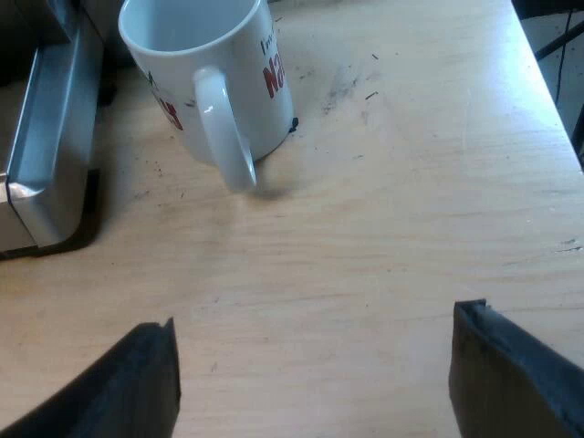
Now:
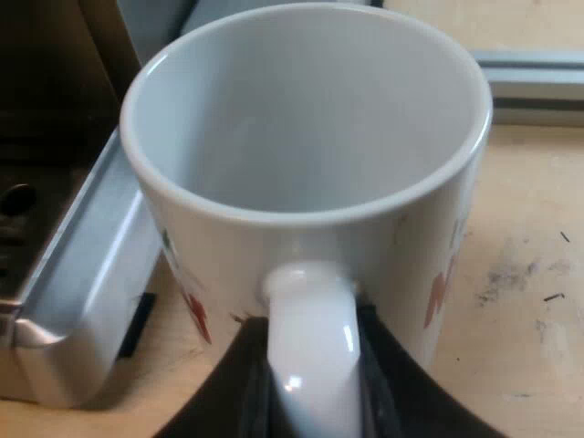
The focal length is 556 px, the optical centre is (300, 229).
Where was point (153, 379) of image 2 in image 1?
[115, 218]
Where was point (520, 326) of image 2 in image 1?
[352, 118]
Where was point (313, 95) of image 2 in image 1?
out of view
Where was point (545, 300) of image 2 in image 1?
[366, 99]
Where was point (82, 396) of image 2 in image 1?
[68, 233]
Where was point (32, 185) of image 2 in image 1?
out of view
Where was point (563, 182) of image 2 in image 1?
[370, 22]
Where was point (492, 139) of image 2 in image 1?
[318, 4]
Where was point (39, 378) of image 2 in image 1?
[34, 223]
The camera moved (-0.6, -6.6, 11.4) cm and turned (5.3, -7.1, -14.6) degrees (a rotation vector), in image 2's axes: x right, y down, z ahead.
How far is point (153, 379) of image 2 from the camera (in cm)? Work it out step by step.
Same point in image 1: (115, 218)
Lens distortion: small
Without the rotation = (115, 218) rotated by (-5.3, 7.1, 14.6) degrees = (190, 232)
Shift in y = 232 - 379 = -147 px
Pixels from centre = 232 - 229 = 3 px
Depth = (focal length * move down - pixels from centre * move ahead) / shift = (556 * (-6.6) - 3 * 11.4) / (-147) = (-3669.6 - 34.2) / (-147) = -3703.8 / (-147) = 25.2 cm
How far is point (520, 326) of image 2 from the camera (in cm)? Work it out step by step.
Same point in image 1: (352, 118)
Lens distortion: small
Without the rotation = (352, 118) rotated by (-5.3, 7.1, 14.6) degrees = (441, 194)
Shift in y = 194 - 326 = -132 px
Pixels from centre = 194 - 229 = -35 px
Depth = (focal length * move down - pixels from centre * move ahead) / shift = (556 * (-6.6) - (-35) * 11.4) / (-132) = (-3669.6 - (-399)) / (-132) = -3270.6 / (-132) = 24.8 cm
